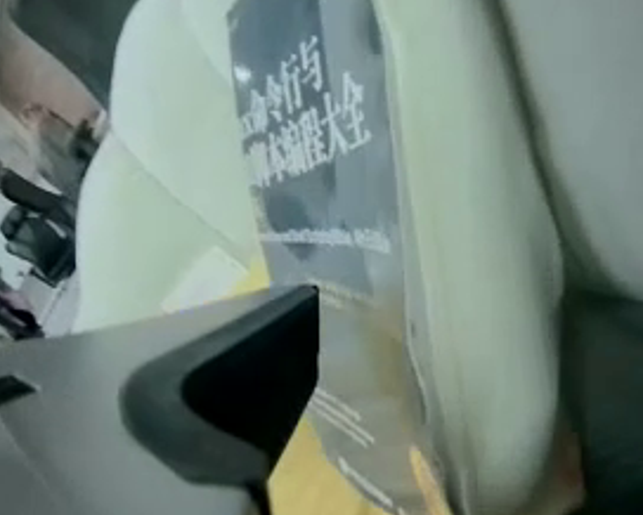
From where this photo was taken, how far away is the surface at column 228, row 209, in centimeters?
Approximately 42.3 centimeters.
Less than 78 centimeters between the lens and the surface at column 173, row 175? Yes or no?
Yes.
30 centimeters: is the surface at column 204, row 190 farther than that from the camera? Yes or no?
Yes.
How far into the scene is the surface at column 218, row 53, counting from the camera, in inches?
Approximately 13.0 inches.
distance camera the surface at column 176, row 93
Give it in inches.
Approximately 15.3 inches.
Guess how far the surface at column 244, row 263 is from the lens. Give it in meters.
Approximately 0.421 meters.
